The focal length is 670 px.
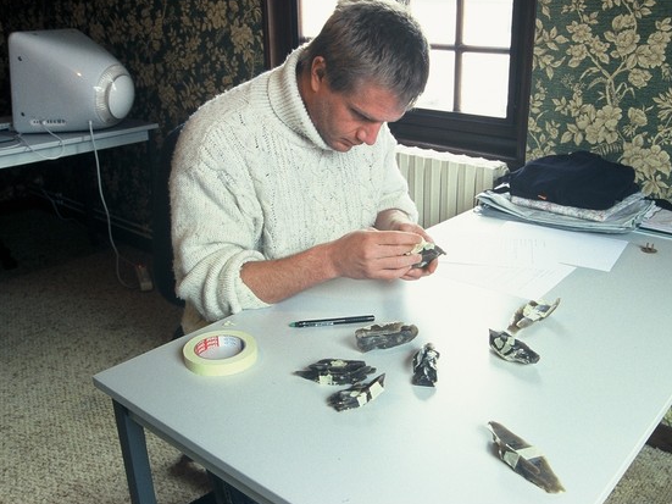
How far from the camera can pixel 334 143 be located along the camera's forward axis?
1331 millimetres

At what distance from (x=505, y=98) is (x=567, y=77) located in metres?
0.32

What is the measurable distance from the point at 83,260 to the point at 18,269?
0.96ft

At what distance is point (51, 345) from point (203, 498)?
4.00 feet

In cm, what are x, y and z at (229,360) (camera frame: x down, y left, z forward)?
(16, 16, 101)

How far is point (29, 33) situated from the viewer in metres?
2.78

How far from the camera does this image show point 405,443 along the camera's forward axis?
33.0 inches

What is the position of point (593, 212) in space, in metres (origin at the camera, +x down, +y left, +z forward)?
(-0.09, -0.62, 1.58)

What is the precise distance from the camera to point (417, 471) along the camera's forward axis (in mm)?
787

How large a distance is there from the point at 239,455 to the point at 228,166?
2.00 ft

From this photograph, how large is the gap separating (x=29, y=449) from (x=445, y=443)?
1.60 metres

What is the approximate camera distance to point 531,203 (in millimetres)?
1683

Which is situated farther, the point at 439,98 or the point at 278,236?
the point at 439,98

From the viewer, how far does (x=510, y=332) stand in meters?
1.11

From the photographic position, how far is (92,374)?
7.83ft

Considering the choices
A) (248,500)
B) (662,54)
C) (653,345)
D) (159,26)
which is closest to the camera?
(653,345)

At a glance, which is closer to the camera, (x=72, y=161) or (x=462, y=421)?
(x=462, y=421)

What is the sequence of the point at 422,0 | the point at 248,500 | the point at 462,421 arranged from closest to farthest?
the point at 462,421 < the point at 248,500 < the point at 422,0

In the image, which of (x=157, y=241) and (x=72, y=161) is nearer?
(x=157, y=241)

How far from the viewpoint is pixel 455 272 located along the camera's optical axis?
136 cm

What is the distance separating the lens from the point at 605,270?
1356 millimetres

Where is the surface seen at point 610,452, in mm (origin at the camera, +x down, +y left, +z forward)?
(247, -338, 810)

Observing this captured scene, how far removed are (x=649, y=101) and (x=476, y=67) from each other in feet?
2.11
